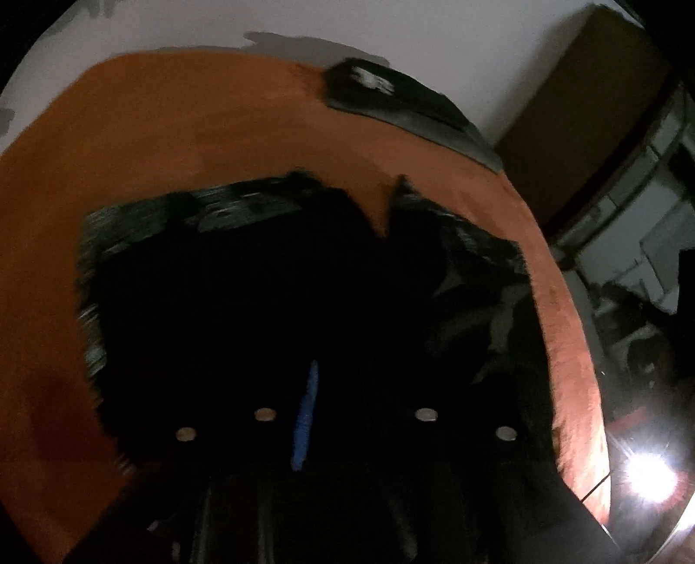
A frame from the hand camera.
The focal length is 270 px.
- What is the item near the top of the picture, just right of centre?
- A dark, flat item with a pale mark
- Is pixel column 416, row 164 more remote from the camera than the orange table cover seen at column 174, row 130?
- yes
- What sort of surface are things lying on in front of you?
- An orange, cloth-like surface
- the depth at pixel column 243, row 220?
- 24.2 centimeters
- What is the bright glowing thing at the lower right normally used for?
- Giving light
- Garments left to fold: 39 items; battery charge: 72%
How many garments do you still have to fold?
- There are 39 items left to fold.
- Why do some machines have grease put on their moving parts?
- Grease reduces friction and wear between the parts.
